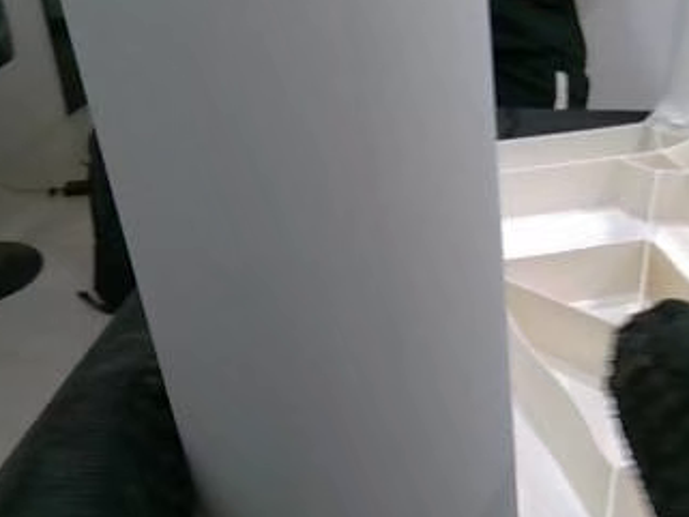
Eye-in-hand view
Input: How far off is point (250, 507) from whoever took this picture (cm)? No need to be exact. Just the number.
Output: 8
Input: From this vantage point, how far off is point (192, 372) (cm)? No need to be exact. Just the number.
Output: 7
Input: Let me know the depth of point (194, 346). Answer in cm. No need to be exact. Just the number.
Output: 7
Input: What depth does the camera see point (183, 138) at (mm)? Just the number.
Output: 64
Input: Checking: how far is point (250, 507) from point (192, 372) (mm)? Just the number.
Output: 14
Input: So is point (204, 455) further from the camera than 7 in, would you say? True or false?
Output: False.
